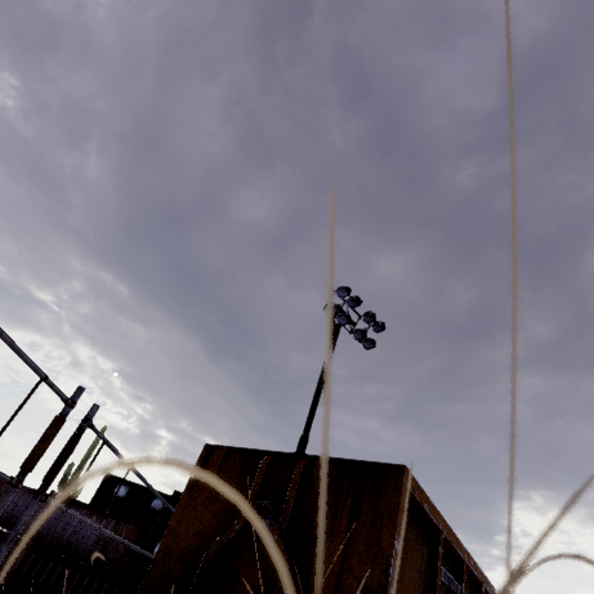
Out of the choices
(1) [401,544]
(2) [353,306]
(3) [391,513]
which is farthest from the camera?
(2) [353,306]

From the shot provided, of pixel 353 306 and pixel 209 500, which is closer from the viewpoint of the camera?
pixel 209 500

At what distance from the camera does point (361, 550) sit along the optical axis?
2.43 meters

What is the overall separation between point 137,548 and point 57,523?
23728 mm

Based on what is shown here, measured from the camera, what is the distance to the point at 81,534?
21560 mm

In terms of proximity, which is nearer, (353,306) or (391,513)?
(391,513)

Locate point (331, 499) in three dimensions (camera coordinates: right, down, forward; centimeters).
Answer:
(23, 139, 275)

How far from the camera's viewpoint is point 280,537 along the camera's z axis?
8.64ft

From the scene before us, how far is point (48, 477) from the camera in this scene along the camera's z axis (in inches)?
96.6

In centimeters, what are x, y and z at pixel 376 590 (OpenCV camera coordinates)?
(45, 166, 225)

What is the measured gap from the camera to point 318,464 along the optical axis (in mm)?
2980

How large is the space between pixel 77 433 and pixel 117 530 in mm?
24062

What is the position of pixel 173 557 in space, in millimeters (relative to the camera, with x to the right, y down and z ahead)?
(-943, 1986, 3005)

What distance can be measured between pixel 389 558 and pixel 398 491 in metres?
0.39

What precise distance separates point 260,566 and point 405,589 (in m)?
0.95

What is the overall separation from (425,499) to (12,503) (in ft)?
92.1

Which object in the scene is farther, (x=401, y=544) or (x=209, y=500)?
(x=209, y=500)

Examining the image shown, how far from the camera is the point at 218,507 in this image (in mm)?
3131

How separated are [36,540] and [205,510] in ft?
83.4

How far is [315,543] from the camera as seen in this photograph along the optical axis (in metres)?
2.59

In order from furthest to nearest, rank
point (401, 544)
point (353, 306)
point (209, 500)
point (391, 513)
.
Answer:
point (353, 306), point (209, 500), point (391, 513), point (401, 544)

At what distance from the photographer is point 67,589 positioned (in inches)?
710

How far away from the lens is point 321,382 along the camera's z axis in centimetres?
1503
